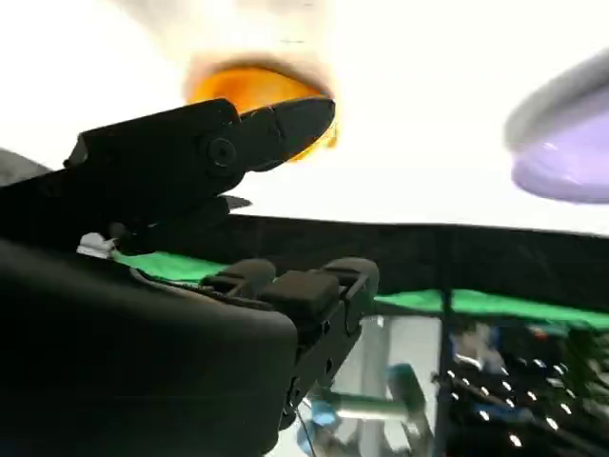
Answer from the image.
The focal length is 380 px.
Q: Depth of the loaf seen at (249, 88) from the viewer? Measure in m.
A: 0.217 m
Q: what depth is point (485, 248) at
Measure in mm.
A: 787 mm
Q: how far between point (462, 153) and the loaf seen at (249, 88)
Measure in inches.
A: 6.8 in
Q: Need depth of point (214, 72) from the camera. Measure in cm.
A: 22.6 cm
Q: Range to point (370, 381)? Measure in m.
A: 1.354 m
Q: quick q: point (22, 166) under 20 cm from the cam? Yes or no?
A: No
